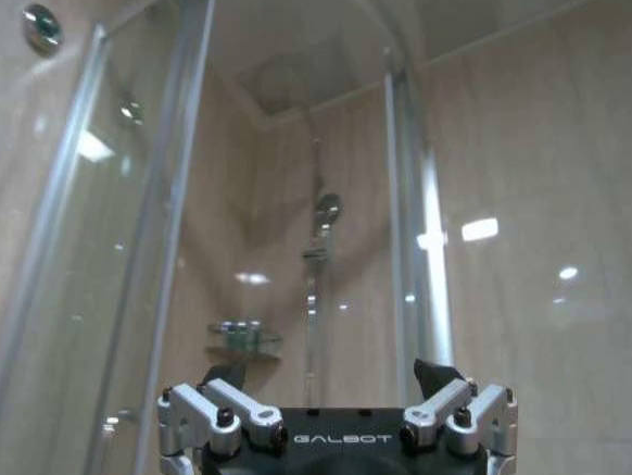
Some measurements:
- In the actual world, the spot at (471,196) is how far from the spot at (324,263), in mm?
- about 581 mm
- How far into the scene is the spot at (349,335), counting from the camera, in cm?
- about 129.8 cm
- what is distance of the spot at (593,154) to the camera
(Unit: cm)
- about 110.8 cm
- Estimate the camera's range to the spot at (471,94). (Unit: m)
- about 1.386 m
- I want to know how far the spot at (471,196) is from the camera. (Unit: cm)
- about 125.2 cm
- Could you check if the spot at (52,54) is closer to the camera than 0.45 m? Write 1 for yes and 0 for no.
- 0
